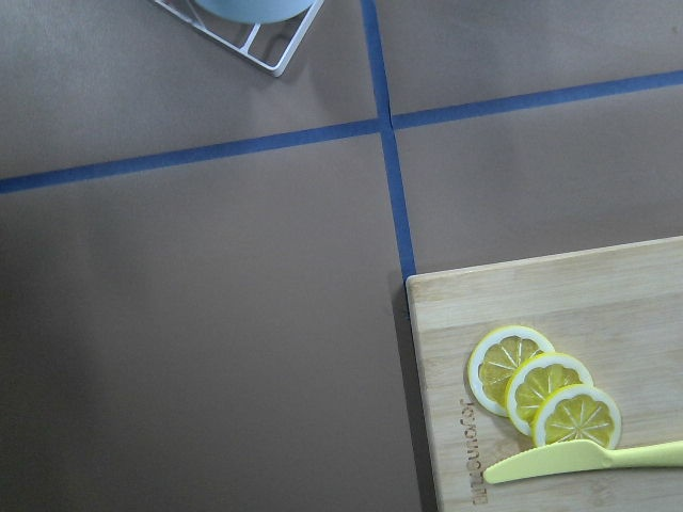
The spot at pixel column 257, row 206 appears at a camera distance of 341 mm.
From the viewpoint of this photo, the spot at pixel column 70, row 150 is 343 mm away.
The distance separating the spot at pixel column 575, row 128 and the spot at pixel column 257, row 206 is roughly 224 mm.
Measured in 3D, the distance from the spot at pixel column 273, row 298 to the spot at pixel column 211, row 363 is 62 mm.
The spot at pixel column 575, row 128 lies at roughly 339 mm from the camera.
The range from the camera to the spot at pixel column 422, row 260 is 340 mm.
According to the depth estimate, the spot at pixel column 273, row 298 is 341 mm from the camera.
